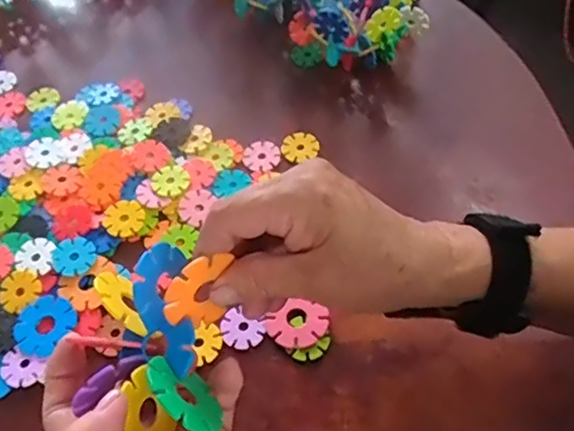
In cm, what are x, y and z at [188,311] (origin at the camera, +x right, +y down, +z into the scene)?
(-4.7, 4.6, 27.7)

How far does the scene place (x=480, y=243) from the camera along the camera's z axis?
275 millimetres

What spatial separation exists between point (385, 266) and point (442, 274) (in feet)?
0.09

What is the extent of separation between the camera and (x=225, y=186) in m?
0.46

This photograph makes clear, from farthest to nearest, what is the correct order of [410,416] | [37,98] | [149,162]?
[37,98], [149,162], [410,416]

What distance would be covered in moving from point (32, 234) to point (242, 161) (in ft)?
0.57

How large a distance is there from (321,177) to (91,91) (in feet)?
1.15

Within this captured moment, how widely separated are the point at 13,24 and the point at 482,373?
0.57m

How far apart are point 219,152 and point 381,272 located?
0.841 ft

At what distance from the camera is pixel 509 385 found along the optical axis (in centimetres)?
36.4

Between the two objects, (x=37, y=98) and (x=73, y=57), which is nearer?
(x=37, y=98)

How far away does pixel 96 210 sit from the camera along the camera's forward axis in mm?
454

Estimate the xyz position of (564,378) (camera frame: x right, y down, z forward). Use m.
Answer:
(0.175, 0.102, 0.364)

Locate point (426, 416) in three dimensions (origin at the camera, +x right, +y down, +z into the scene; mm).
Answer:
(86, 124, 357)

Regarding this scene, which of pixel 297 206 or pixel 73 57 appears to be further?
pixel 73 57

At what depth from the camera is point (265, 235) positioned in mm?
264

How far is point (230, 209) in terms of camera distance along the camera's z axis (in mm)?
258

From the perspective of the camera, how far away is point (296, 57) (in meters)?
0.54

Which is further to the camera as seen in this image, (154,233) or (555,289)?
(154,233)

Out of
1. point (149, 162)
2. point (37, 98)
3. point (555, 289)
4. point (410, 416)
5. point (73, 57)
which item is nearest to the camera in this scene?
point (555, 289)

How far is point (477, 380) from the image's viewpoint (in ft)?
1.20

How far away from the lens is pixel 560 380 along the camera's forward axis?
0.36 metres

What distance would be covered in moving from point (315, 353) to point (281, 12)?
33.6 centimetres
